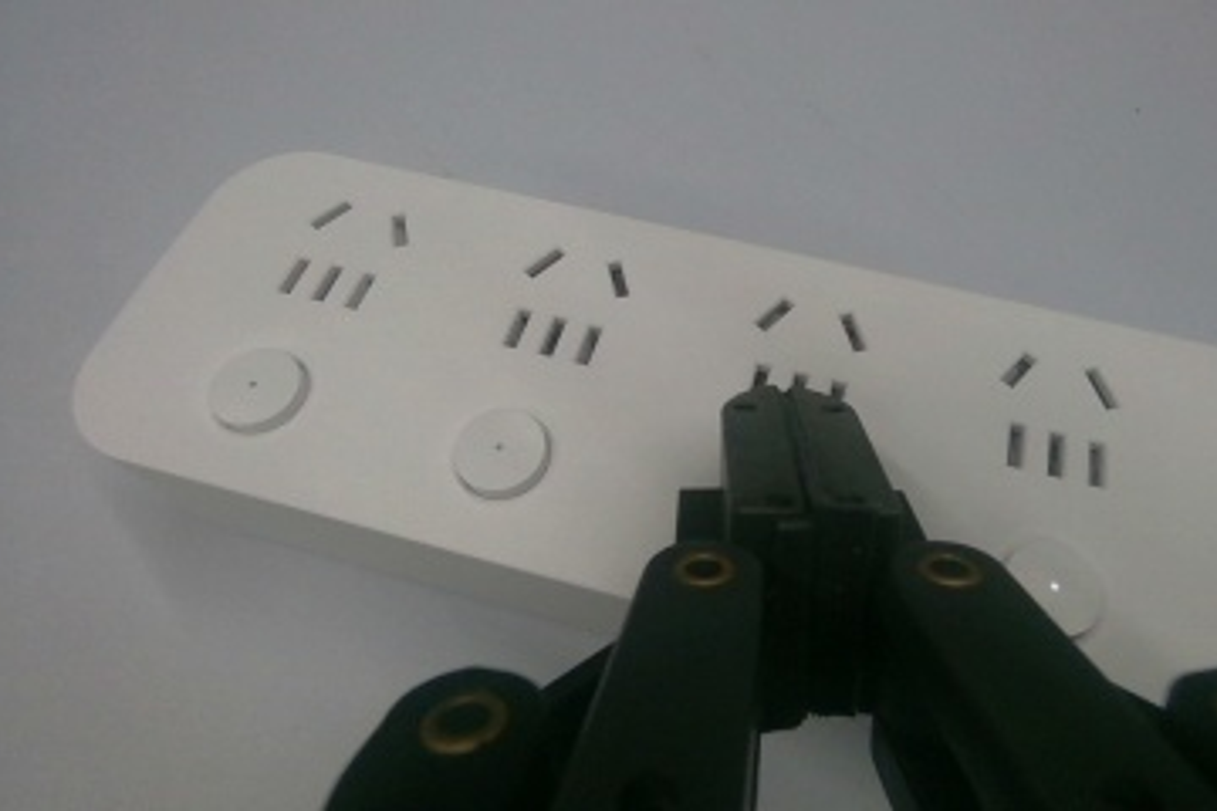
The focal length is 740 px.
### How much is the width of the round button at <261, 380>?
15 millimeters

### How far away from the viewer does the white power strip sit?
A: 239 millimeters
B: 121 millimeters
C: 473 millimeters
B

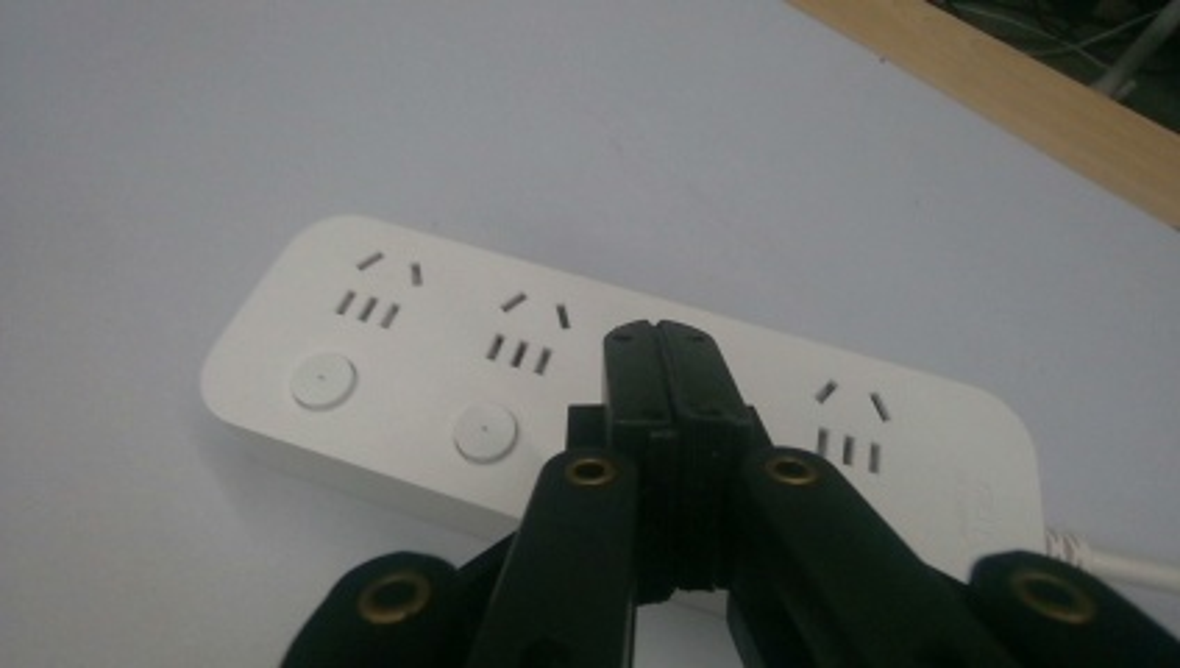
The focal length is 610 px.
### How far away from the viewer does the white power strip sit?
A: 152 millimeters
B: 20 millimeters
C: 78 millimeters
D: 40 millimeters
A

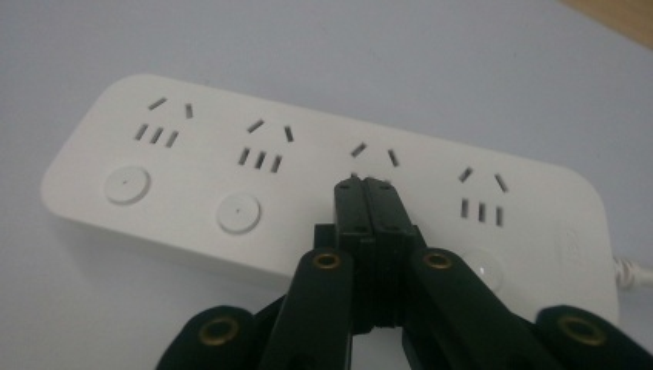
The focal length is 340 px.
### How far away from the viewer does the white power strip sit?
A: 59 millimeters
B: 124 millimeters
B

